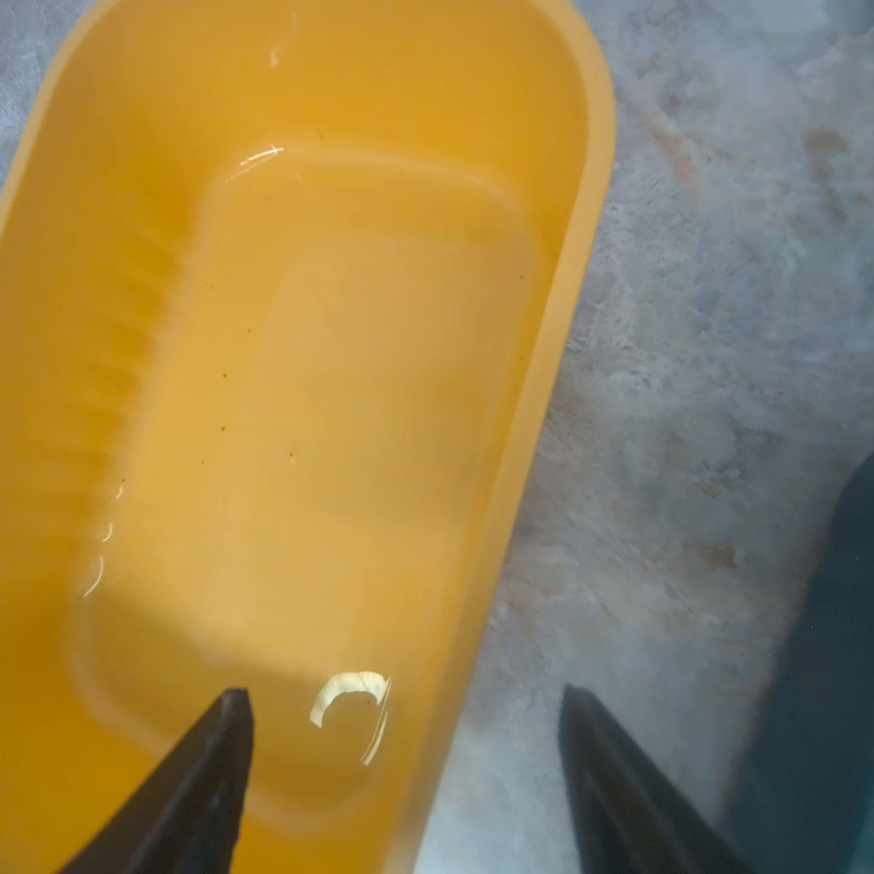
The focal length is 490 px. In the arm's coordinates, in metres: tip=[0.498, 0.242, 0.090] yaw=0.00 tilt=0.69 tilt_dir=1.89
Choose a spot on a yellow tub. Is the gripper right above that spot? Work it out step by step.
Yellow tub: at (221, 462)
Going straight down, the gripper lands at: (453, 640)
Offset right in the image ≈ -0.087 m
Offset up in the image ≈ 0.057 m
Image right, in the arm's axes = (cos(yaw), sin(yaw)) = (cos(0.00), sin(0.00)) = (1.000, 0.000)
Image up, in the arm's axes = (-sin(yaw), cos(yaw)) = (0.000, 1.000)
Move = offset right · image right + offset up · image up = -0.087 · (1.000, 0.000) + 0.057 · (0.000, 1.000) = (-0.087, 0.057) m
Target = tip + move = (0.498, 0.242) + (-0.087, 0.057) = (0.411, 0.299) m
Length of the move = √((-0.087)² + 0.057²) = 0.104 m
Lined up (within 0.02 m)? 0.104 ≥ 0.02, so no
